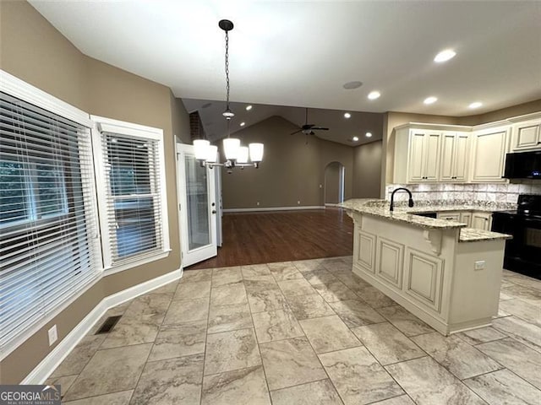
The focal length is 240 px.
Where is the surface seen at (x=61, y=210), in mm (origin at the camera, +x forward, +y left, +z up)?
(2059, 1831, -70)

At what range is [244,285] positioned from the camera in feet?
10.8

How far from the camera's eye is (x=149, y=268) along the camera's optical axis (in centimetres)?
314

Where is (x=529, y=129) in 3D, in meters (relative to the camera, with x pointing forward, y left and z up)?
(3.61, -3.98, 1.12)

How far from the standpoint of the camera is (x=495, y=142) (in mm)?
4137

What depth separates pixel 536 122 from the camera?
352cm

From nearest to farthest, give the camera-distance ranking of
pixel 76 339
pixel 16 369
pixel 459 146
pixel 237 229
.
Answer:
pixel 16 369 → pixel 76 339 → pixel 459 146 → pixel 237 229

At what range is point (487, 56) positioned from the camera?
8.14ft

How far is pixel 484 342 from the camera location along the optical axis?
6.99 ft

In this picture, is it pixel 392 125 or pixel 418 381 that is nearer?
pixel 418 381

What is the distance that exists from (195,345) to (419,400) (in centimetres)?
176

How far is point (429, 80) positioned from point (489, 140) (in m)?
2.22

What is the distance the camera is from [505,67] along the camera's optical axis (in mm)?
2730

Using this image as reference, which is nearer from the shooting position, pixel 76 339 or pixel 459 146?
pixel 76 339

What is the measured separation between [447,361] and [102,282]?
3458 millimetres

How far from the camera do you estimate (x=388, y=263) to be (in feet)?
9.67

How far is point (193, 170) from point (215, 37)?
2.32 metres

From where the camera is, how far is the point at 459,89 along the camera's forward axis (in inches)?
134

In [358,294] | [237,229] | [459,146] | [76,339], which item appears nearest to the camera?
[76,339]

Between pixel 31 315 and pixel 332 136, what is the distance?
34.8 ft

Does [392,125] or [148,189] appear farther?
[392,125]

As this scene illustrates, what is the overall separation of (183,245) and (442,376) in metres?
3.42

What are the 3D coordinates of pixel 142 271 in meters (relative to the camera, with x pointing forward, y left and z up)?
(3.06, 1.67, -0.90)
